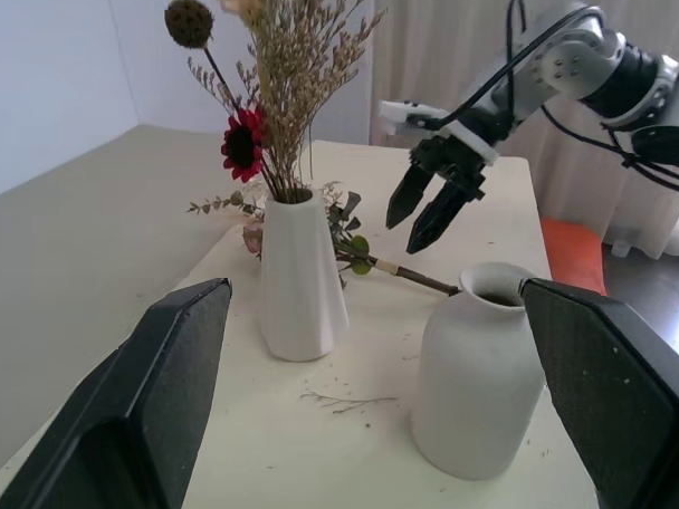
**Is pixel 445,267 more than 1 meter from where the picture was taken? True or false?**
false

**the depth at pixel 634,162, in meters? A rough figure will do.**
0.40 meters

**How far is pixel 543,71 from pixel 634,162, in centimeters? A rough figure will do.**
13 centimeters

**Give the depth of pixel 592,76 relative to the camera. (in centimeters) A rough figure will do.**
36 centimeters

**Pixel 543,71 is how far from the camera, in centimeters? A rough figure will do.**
37 centimeters

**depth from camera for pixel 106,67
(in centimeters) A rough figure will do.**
85 centimeters

